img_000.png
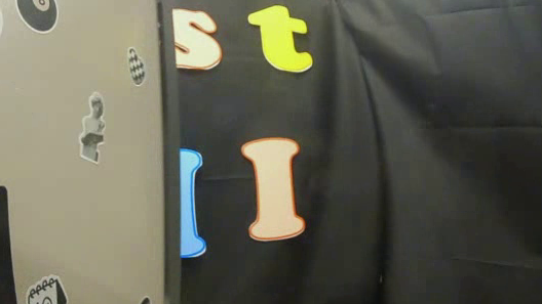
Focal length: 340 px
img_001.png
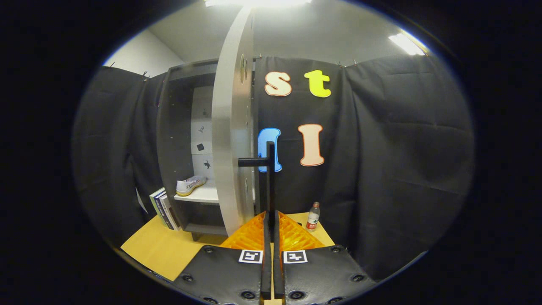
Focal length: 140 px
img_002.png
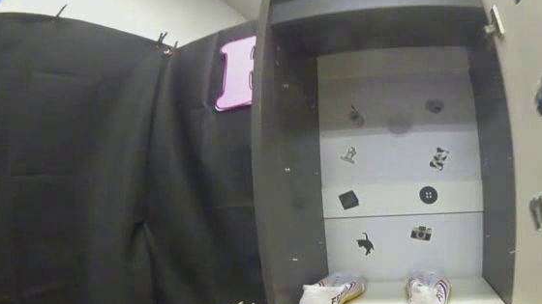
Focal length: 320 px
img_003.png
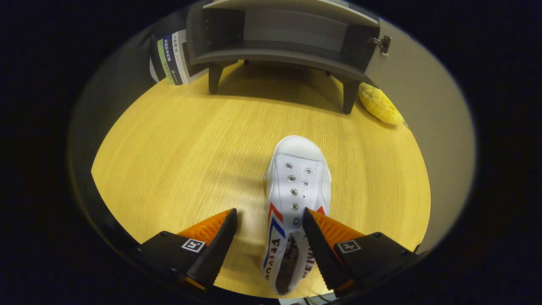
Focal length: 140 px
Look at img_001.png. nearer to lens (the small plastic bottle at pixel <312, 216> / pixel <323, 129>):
The small plastic bottle at pixel <312, 216>.
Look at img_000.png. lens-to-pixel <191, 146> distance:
82.6cm.
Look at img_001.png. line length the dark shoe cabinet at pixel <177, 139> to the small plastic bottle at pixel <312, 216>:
80.2cm.
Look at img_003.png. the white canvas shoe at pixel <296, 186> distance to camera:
14.8cm.
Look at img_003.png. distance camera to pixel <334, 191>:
18.6cm.
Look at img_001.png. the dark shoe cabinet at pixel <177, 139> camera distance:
53.3cm.
